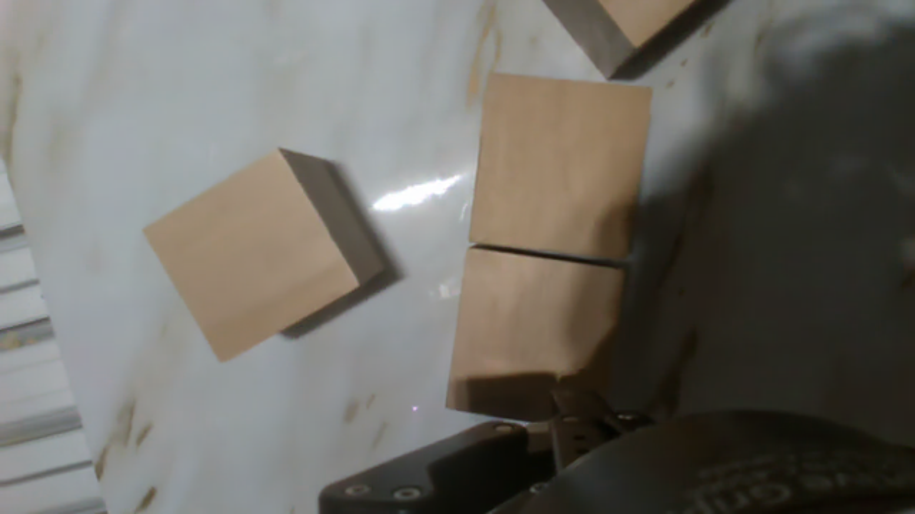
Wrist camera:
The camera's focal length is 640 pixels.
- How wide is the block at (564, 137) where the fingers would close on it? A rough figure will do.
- around 57 millimetres
